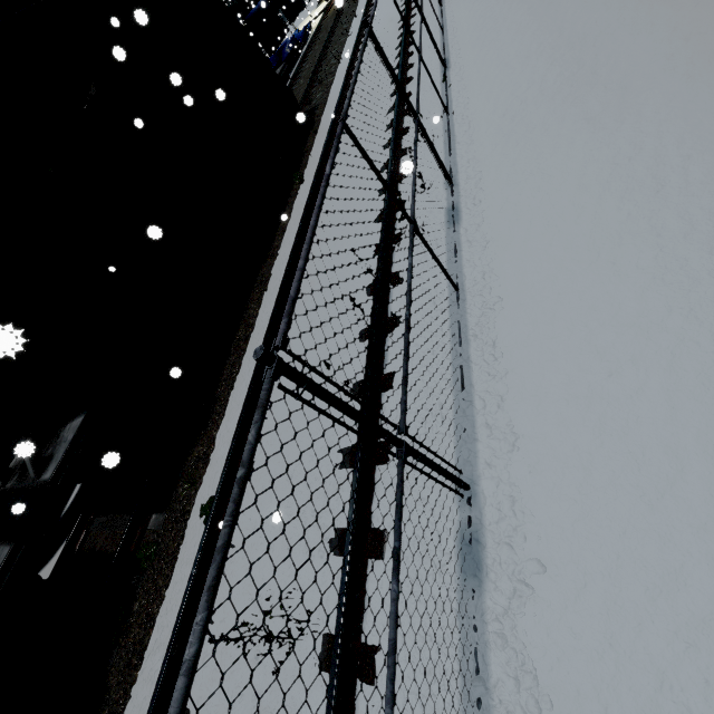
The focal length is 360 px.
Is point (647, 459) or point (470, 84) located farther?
point (470, 84)

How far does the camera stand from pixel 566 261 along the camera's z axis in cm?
335

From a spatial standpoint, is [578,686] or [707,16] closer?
[578,686]

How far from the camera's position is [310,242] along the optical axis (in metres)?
1.89

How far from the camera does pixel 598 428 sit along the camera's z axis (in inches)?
98.8

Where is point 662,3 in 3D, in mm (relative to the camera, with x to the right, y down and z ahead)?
(4127, -4775, 4828)

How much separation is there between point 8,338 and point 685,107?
581 centimetres

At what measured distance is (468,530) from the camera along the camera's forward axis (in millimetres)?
2615

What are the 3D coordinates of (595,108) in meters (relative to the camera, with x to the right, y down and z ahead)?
(3.01, -3.14, 4.51)

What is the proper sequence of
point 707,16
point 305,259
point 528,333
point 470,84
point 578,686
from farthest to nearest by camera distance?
1. point 470,84
2. point 707,16
3. point 528,333
4. point 578,686
5. point 305,259

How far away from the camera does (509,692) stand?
208 cm

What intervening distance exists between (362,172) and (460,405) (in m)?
5.66

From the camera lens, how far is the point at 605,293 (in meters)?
2.99

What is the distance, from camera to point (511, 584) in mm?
2328

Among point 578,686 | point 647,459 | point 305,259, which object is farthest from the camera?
point 647,459

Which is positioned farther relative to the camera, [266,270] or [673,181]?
[266,270]

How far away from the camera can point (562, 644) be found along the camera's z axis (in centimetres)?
207

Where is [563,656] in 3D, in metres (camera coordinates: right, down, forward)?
(1.18, 1.71, 2.04)

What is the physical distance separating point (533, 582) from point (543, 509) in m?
0.46

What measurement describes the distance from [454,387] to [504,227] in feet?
6.71

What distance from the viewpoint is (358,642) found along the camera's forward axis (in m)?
2.62

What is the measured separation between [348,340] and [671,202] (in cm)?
339

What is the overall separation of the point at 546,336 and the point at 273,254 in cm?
634
